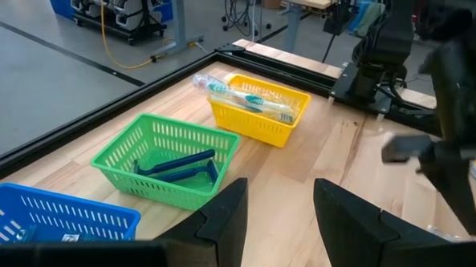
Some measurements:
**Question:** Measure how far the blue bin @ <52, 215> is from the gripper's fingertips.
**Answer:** 0.287 m

